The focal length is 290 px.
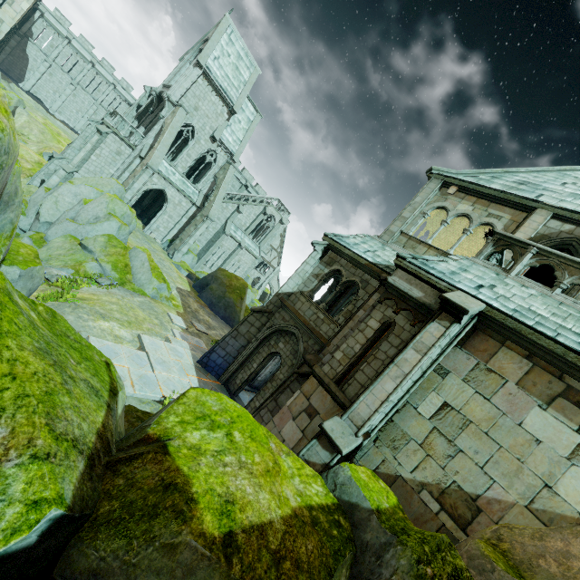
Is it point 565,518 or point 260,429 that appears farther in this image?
point 565,518

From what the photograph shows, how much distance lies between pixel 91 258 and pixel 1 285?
57.7 ft

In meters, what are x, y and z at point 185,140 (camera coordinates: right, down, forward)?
(-11.32, -16.13, 31.38)

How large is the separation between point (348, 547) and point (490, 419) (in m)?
5.06

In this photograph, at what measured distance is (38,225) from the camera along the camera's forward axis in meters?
21.1

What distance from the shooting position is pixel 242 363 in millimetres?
13539

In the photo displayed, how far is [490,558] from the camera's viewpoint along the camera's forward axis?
12.7 feet

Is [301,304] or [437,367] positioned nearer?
[437,367]

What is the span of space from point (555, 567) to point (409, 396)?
370 cm

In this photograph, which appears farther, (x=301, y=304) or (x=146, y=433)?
(x=301, y=304)

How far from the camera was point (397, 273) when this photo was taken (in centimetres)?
877

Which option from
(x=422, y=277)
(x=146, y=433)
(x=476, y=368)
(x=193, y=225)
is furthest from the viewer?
(x=193, y=225)

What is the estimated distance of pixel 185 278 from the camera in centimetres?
2688

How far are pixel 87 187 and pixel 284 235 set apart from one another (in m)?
29.5

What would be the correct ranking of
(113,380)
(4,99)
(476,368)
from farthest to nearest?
(476,368)
(4,99)
(113,380)

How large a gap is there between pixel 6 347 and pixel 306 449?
6.56 m

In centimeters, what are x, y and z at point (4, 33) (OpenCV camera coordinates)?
(-3294, -2960, 3341)

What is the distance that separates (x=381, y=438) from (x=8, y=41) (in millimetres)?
63450

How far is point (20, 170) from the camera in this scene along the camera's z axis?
5.38 metres

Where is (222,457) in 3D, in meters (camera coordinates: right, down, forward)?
(-0.65, 1.61, 2.79)

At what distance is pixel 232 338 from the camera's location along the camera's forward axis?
44.3 ft

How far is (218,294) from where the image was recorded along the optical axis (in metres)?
25.1

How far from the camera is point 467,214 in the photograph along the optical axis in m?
12.1
